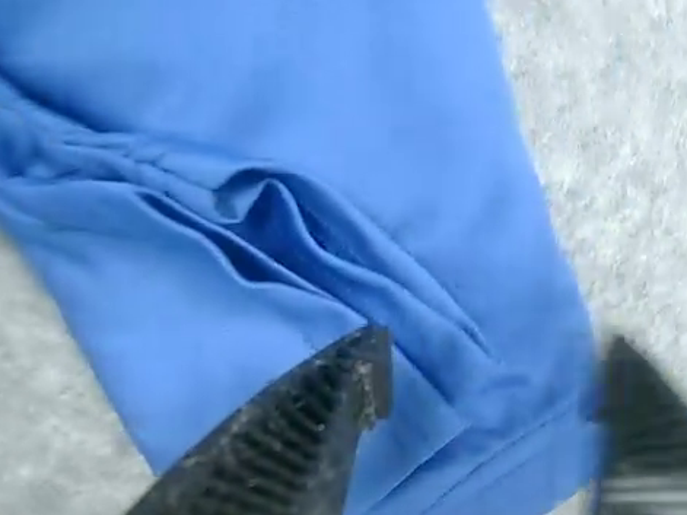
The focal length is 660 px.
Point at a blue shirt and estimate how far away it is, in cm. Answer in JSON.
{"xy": [261, 181], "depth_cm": 16.7}
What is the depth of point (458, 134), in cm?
18.1
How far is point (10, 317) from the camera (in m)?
0.160
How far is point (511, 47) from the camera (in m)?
0.179
